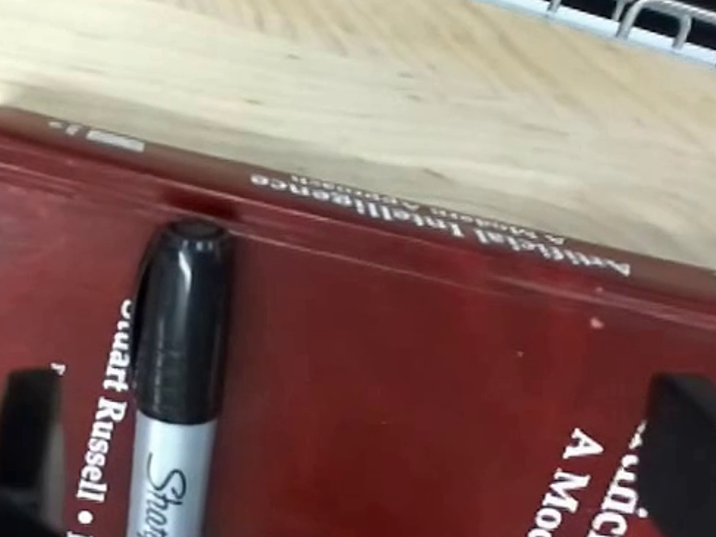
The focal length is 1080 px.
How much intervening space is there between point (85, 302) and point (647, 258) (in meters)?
0.160

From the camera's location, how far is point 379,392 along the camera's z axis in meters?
0.299

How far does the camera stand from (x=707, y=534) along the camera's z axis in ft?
0.500

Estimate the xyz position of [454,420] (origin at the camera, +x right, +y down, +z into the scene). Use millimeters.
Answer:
(25, 42, 305)

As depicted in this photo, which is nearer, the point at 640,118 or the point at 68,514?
the point at 68,514

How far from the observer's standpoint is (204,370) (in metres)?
0.272

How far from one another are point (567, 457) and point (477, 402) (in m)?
0.031

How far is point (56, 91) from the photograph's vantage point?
0.977ft

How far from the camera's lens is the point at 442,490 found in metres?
0.313

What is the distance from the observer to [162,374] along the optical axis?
270mm

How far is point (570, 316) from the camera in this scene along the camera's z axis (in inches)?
11.75

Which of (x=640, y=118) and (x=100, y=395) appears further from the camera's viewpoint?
(x=640, y=118)

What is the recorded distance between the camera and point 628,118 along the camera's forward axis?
325 millimetres

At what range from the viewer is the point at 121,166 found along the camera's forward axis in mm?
272

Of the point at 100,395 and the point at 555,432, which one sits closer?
the point at 100,395

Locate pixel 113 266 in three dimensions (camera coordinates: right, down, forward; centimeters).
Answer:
(-6.4, -0.1, 27.7)

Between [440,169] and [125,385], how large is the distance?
0.110 m

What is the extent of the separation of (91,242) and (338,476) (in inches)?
3.80

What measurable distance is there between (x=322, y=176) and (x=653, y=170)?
9.5 cm

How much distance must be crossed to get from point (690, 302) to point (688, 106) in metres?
0.059

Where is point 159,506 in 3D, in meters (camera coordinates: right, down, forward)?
(-0.053, 0.064, 0.281)
